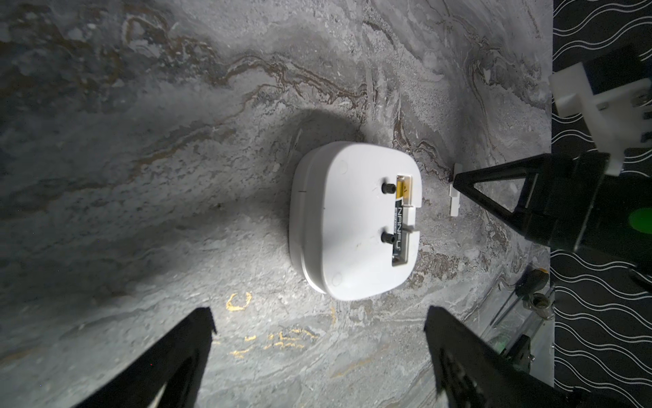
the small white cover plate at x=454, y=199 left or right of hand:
right
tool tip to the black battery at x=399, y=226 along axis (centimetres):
6.7
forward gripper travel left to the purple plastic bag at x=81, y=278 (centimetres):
Not visible.
